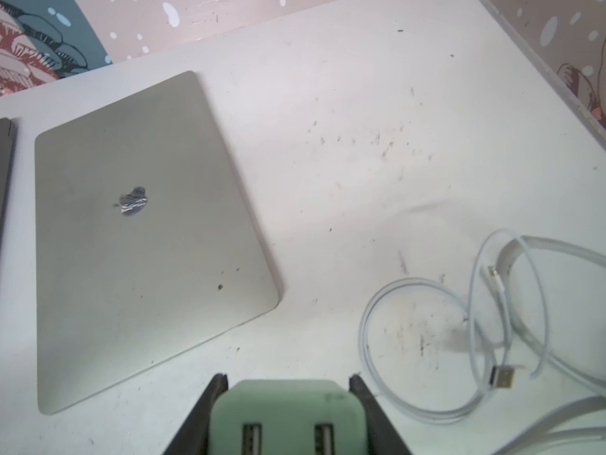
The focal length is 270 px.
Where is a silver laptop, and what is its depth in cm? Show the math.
Position in the image: (149, 247)
Endpoints: (36, 278), (244, 190)
Apparent size = √((244 − 36)² + (278 − 190)²) = 226 px
Actual size ≈ 21.9 cm
Distance = focal length × actual size / apparent size = 270 × 21.9 / 226 = 26.2 cm
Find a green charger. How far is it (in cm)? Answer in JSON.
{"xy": [285, 417], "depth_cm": 6.4}
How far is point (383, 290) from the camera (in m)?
0.23
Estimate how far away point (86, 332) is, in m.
0.24
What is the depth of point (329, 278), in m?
0.24
